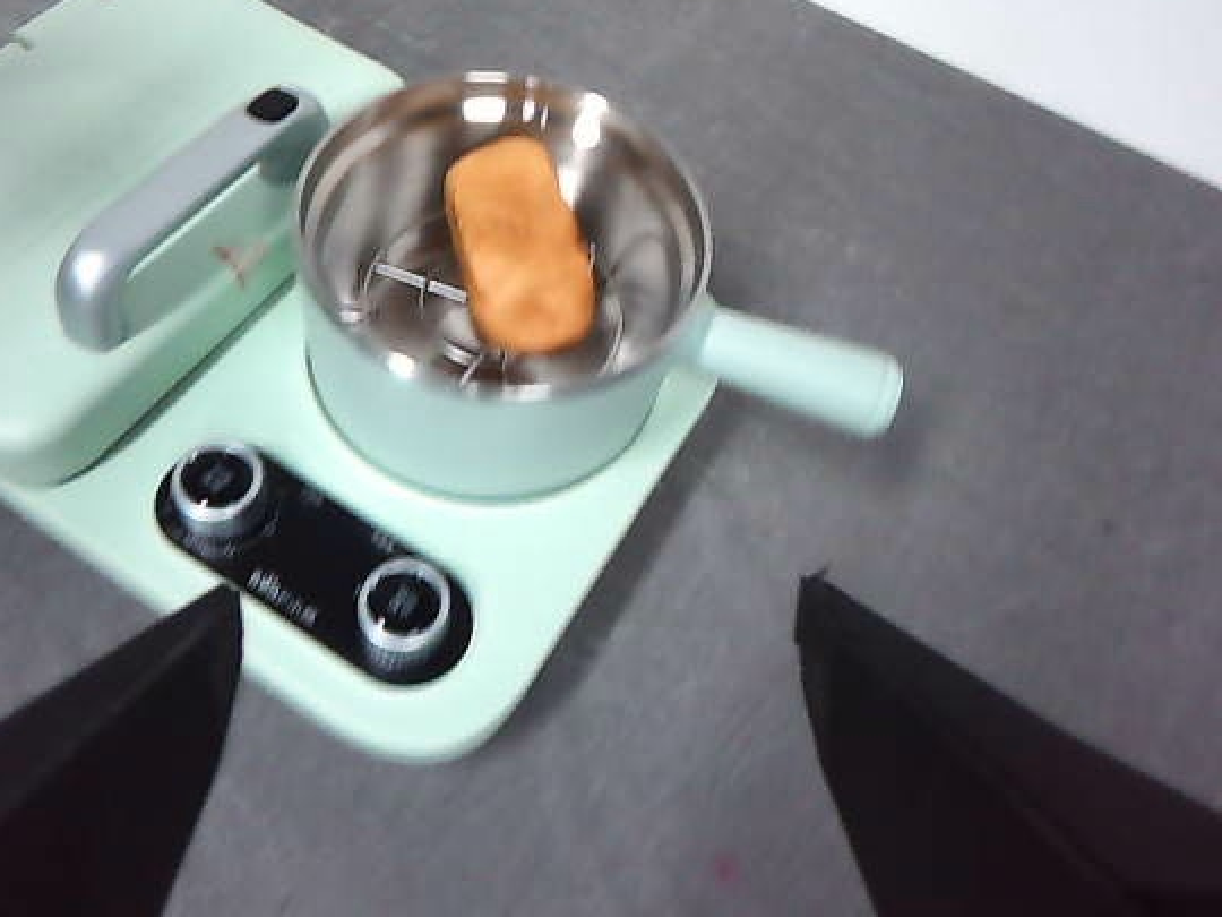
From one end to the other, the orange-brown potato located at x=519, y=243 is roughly 0.087 metres.
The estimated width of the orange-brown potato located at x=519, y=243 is 0.046 metres.
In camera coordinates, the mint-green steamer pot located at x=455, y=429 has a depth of 0.359 metres.
